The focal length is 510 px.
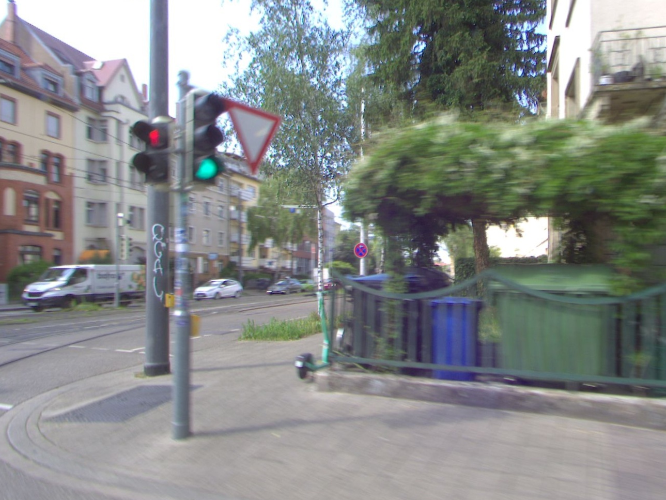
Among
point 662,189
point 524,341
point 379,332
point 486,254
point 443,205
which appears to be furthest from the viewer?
point 486,254

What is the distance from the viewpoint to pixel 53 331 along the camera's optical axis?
1472 cm

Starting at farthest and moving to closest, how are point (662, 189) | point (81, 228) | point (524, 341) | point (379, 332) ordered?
point (81, 228) > point (379, 332) > point (524, 341) > point (662, 189)

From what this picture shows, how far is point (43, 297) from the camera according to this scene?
2575 centimetres

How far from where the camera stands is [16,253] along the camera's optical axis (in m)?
36.6

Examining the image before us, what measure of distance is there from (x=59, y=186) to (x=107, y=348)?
1406 inches

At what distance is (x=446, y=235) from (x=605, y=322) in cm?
464

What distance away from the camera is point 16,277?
114 ft

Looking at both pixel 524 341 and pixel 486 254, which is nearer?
pixel 524 341

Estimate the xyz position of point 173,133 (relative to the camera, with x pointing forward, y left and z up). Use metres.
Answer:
(4.82, 1.41, 1.00)

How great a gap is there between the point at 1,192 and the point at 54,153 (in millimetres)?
6529

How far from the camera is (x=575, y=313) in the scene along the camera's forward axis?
4900 mm

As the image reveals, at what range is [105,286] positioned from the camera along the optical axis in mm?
28115

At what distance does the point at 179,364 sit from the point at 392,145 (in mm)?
5537

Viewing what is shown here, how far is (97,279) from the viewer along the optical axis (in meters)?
27.6

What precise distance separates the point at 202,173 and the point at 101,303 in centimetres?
2360

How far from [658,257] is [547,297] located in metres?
1.11

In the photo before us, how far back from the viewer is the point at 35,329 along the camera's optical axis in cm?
1545

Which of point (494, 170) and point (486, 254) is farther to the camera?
point (486, 254)

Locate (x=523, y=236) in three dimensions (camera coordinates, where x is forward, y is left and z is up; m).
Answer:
(8.88, -3.48, 0.24)

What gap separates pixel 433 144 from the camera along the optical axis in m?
5.63

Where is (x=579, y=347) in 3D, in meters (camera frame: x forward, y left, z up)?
(4.93, -2.54, -0.97)

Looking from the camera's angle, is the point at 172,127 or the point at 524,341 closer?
the point at 172,127
